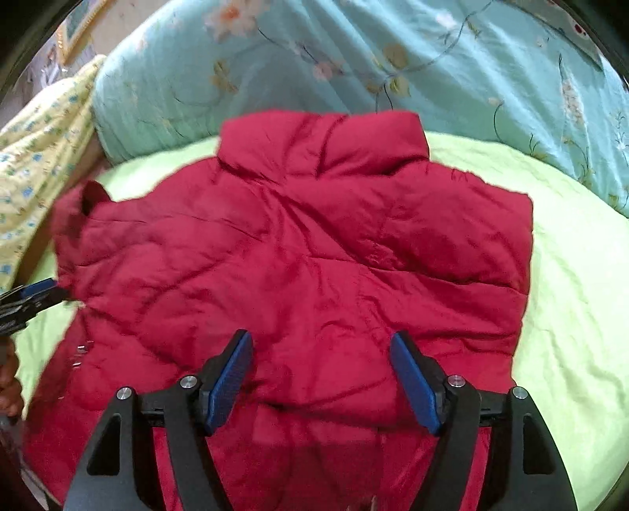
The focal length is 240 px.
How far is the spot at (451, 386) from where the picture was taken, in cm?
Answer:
About 6.8 cm
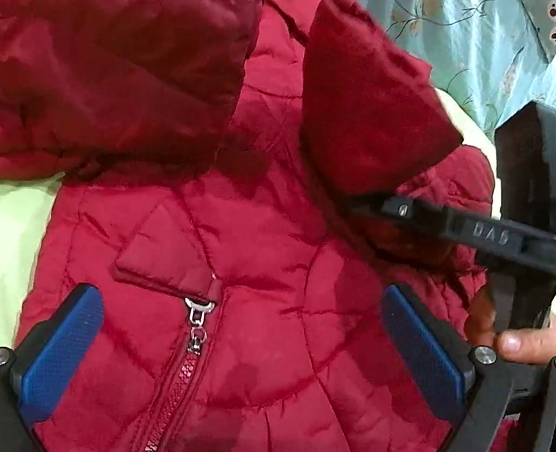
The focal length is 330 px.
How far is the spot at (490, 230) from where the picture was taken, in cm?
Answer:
About 16.5 cm
